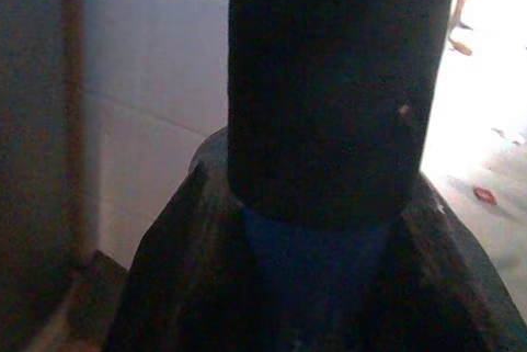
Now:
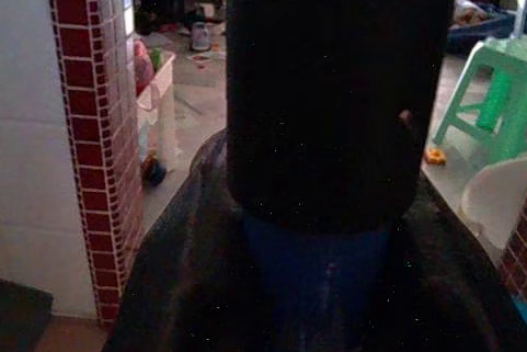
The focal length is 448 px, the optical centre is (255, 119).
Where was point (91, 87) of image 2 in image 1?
hidden
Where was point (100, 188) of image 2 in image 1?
hidden
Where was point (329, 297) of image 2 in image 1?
on the gripper
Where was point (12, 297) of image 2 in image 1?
[124, 285]
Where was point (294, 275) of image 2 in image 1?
on the gripper
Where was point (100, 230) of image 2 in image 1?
hidden
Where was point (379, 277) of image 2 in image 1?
on the gripper
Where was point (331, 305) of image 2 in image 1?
on the gripper
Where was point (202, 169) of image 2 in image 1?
on the gripper
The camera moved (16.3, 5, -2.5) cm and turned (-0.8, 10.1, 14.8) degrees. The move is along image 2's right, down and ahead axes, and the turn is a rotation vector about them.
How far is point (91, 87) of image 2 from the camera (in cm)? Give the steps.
Same point in image 1: hidden, so can't triangulate
Estimated depth ≈ 70.2 cm
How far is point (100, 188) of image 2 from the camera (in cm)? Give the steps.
Same point in image 1: hidden, so can't triangulate
Estimated depth ≈ 79.1 cm
